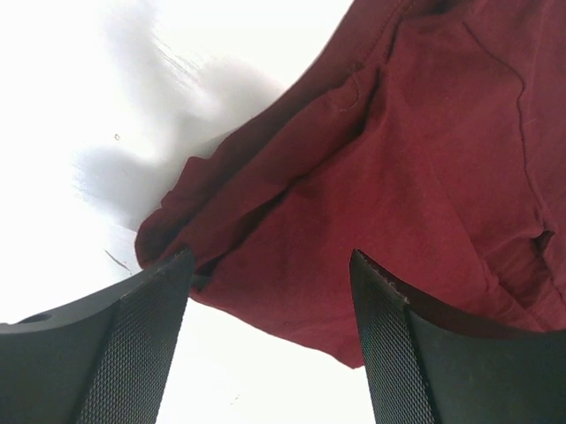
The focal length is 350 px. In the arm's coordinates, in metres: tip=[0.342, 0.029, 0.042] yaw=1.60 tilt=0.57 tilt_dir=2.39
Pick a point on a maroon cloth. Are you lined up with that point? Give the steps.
Maroon cloth: pixel (413, 150)
Spot straight below the gripper: (249, 226)
Gap right in the image ≈ 0.090 m
Gap up in the image ≈ 0.030 m
Image right, in the arm's axes = (cos(yaw), sin(yaw)) = (cos(1.60), sin(1.60)) = (-0.029, 1.000)
Image up, in the arm's axes = (-sin(yaw), cos(yaw)) = (-1.000, -0.029)
Move = gap right × image right + gap up × image up = 0.090 × (-0.029, 1.000) + 0.030 × (-1.000, -0.029) = (-0.033, 0.089) m
Target = tip + move = (0.342, 0.029) + (-0.033, 0.089) = (0.309, 0.118) m
Length of the move = √((-0.033)² + 0.089²) = 0.095 m
Lined up (within 0.02 m)? 0.095 ≥ 0.02, so no
